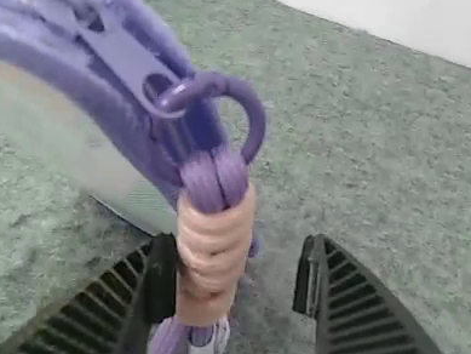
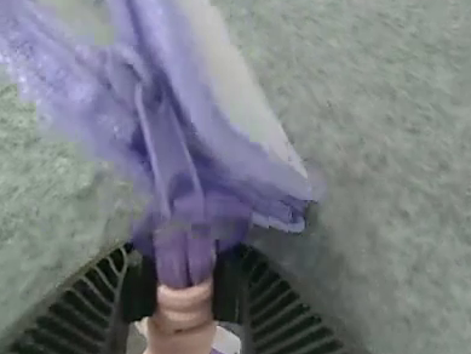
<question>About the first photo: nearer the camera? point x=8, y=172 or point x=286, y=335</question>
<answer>point x=286, y=335</answer>
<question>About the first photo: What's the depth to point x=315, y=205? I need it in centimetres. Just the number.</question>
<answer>31.2</answer>
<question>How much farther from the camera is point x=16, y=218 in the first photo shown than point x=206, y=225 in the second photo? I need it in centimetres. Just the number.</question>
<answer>17.1</answer>
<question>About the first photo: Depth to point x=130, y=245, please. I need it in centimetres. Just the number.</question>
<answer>27.8</answer>
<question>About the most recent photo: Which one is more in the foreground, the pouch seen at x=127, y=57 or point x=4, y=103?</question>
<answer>pouch seen at x=127, y=57</answer>
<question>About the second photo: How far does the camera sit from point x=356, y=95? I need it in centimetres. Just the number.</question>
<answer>34.0</answer>
